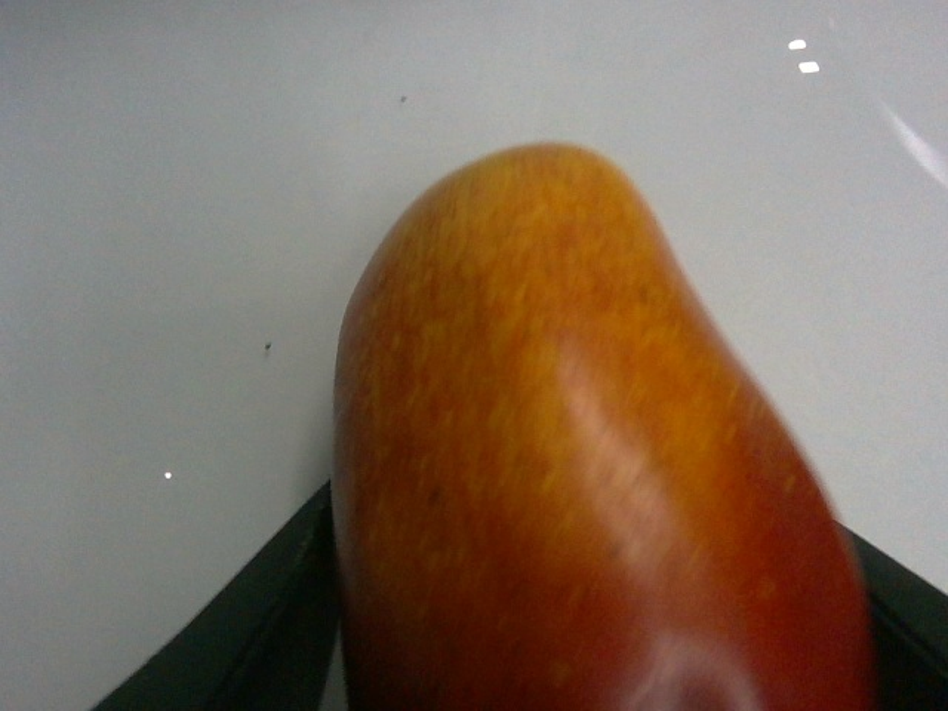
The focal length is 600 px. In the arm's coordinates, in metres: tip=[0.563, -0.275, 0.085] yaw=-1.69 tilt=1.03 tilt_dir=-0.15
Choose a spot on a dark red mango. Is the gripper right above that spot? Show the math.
Dark red mango: pixel (578, 461)
Where the gripper would land: (541, 503)
Gap right in the image ≈ -0.001 m
Gap up in the image ≈ -0.007 m, ignoring height (the point only appears above the landing spot because of the viewpoint)
Image right, in the arm's axes = (cos(yaw), sin(yaw)) = (cos(-1.69), sin(-1.69)) = (-0.119, -0.993)
Image up, in the arm's axes = (-sin(yaw), cos(yaw)) = (0.993, -0.119)
Move = gap right · image right + gap up · image up = -0.001 · (-0.119, -0.993) + (-0.007) · (0.993, -0.119) = (-0.007, 0.002) m
New position = tip + move = (0.563, -0.275) + (-0.007, 0.002) = (0.556, -0.273) m
Length of the move = √((-0.007)² + 0.002²) = 0.007 m
Lined up (within 0.02 m)? 0.007 < 0.02, so yes
